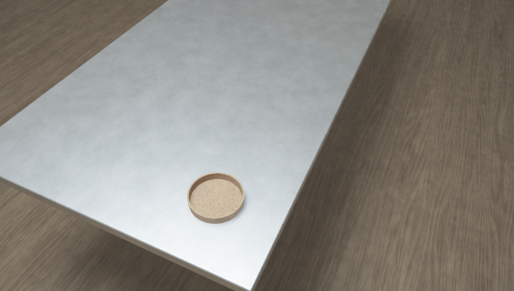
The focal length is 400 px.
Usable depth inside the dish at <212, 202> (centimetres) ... 1.9
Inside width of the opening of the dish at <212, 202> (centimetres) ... 11.4
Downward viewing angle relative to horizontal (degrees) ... 46
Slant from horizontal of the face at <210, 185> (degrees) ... 0
